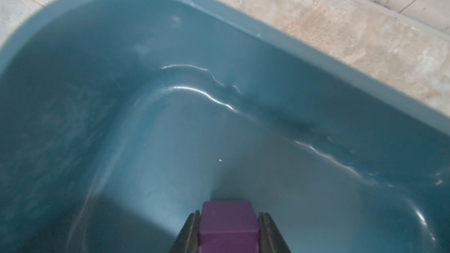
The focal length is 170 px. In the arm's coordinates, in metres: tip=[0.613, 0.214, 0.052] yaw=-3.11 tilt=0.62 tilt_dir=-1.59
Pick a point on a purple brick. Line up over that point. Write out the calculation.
Purple brick: pixel (229, 227)
Where the gripper would land: (232, 216)
Gap right in the image ~ -0.002 m
Gap up in the image ~ 0.003 m
Image right, in the arm's axes = (cos(yaw), sin(yaw)) = (cos(-3.11), sin(-3.11)) = (-1.000, -0.032)
Image up, in the arm's axes = (-sin(yaw), cos(yaw)) = (0.032, -1.000)
Move = gap right * image right + gap up * image up = -0.002 * (-1.000, -0.032) + 0.003 * (0.032, -1.000) = (0.002, -0.003) m
New position = tip + move = (0.613, 0.214) + (0.002, -0.003) = (0.615, 0.211) m
Length of the move = sqrt(0.002**2 + (-0.003)**2) = 0.004 m
Lined up before the move (within 0.02 m)? 0.004 < 0.02, so yes
